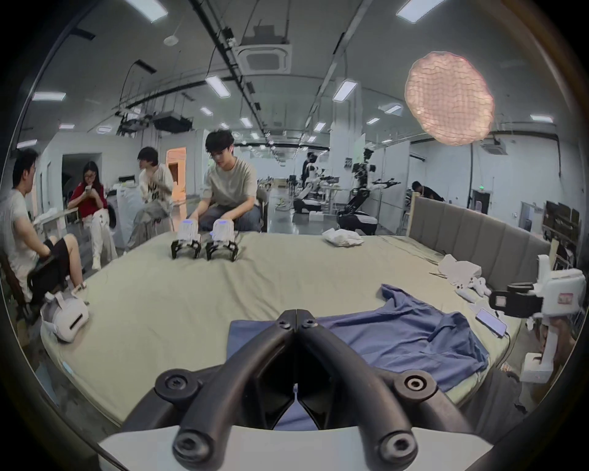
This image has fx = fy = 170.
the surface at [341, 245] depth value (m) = 1.0
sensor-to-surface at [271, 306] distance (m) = 0.5
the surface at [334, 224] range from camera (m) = 3.5
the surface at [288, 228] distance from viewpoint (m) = 3.1
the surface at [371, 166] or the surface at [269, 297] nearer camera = surface at [269, 297]
